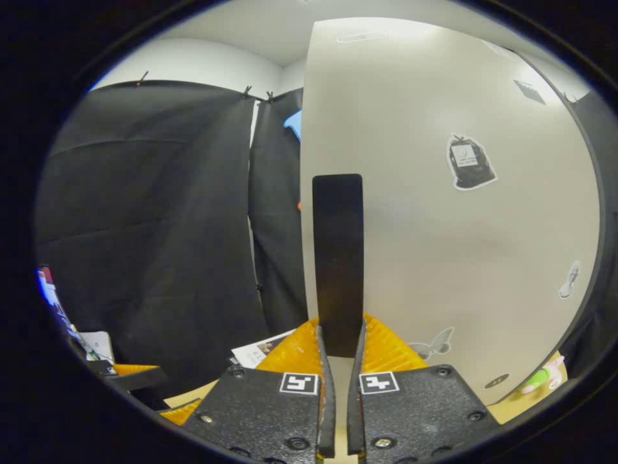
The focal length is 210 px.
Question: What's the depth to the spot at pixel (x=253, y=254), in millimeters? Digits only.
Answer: 1093

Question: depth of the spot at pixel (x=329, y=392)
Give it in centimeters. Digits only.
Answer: 6.0

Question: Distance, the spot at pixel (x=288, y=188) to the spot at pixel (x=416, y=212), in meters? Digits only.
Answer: 0.860

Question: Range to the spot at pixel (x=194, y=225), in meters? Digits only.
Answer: 0.833

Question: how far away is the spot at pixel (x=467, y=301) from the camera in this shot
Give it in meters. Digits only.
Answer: 0.117

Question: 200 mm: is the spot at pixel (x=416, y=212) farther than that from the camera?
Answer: No.

